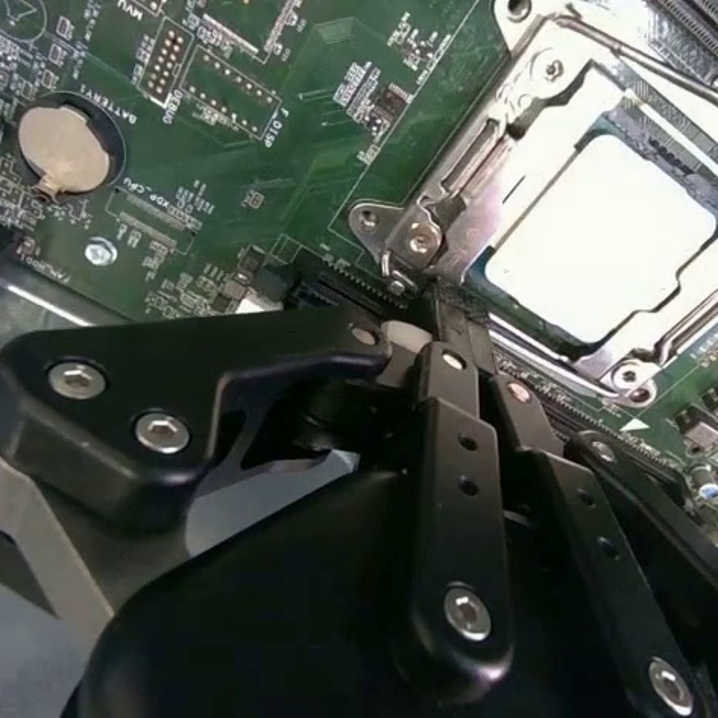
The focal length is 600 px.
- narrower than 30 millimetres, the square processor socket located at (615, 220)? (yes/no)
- no
